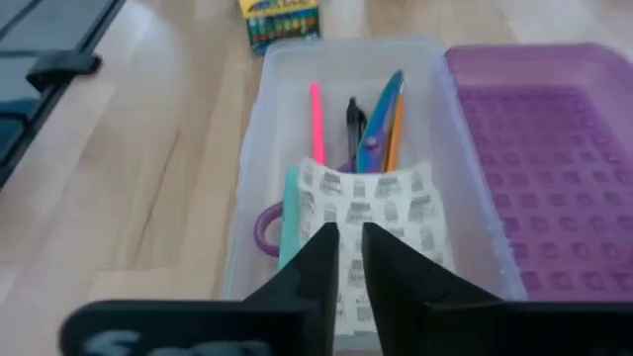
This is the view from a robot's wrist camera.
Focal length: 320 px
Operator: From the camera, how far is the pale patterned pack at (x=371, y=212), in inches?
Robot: 6.3 inches
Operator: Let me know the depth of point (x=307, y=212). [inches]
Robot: 6.2 inches
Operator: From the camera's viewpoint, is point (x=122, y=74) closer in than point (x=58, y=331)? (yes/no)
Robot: No
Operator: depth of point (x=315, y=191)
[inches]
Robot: 6.5 inches
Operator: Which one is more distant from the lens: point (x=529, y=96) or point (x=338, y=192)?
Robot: Point (x=529, y=96)
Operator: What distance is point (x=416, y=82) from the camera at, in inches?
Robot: 10.3 inches
